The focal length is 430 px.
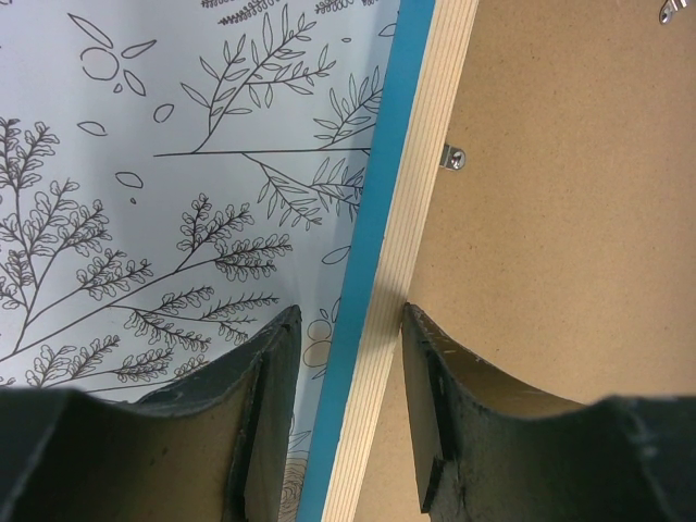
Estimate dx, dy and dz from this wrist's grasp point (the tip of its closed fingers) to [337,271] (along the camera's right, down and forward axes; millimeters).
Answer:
(-4, -16, 5)

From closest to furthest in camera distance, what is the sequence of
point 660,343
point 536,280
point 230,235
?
point 230,235
point 536,280
point 660,343

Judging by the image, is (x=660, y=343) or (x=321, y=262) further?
(x=660, y=343)

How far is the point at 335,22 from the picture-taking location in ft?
0.420

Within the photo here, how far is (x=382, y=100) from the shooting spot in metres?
0.140

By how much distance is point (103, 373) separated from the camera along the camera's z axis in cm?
13.0

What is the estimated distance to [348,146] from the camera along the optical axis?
0.142m

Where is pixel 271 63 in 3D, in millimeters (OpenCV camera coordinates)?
(-24, -58, 124)

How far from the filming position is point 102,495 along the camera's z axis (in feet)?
0.127

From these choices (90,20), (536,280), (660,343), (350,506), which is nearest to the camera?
(90,20)

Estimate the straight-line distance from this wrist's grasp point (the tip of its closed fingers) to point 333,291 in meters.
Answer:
0.013

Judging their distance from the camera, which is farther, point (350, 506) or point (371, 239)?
point (350, 506)

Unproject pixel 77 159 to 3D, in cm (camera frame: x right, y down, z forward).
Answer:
(-7.3, -2.7, 11.1)

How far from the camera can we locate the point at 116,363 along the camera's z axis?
0.428 feet

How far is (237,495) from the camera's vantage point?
7.1cm

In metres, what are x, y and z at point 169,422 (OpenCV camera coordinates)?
(-0.020, 0.017, 0.045)

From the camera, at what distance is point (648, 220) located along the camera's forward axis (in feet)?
0.677

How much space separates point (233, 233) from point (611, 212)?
0.548ft

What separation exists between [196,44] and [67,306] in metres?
0.081

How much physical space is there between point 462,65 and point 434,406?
4.40 inches

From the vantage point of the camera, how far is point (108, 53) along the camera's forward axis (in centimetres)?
10.7

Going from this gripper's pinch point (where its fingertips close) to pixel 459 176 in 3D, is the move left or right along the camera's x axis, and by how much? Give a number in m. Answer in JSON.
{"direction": "right", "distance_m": 0.040}

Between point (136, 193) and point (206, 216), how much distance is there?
0.020 meters

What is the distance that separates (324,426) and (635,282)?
0.570 feet

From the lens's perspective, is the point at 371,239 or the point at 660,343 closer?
the point at 371,239

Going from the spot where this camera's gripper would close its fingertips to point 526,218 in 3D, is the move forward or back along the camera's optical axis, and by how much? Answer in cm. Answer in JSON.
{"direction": "forward", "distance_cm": 2.3}

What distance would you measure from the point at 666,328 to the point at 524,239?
5.46 inches
